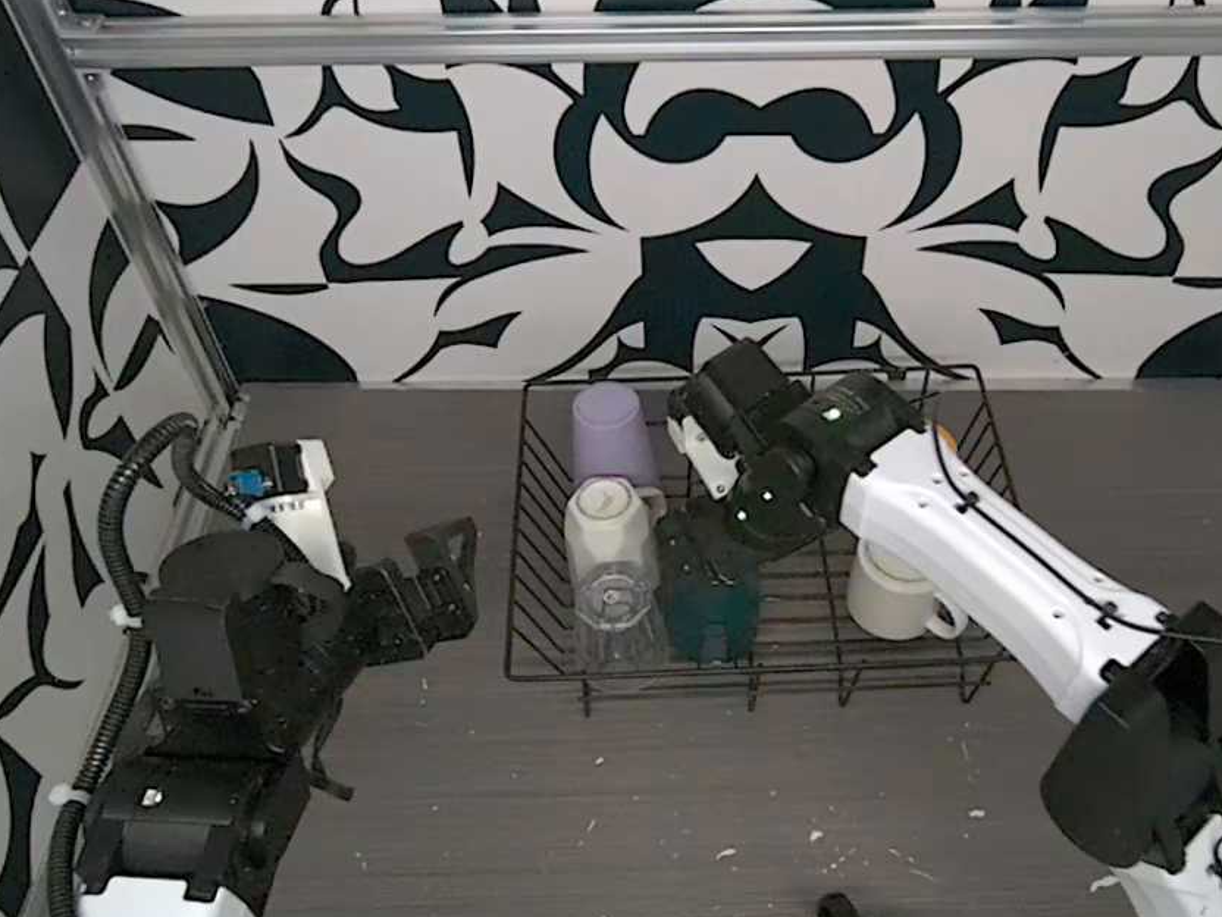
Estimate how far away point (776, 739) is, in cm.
96.9
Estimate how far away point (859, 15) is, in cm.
93.0
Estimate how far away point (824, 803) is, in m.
0.940
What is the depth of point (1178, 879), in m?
0.590
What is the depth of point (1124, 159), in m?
1.073
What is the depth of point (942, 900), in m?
0.874
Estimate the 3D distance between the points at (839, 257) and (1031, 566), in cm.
64.1
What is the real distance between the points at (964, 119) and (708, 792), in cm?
65.5
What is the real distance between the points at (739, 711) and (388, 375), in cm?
59.5
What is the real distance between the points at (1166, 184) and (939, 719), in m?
0.572
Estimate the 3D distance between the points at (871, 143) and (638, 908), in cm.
72.0
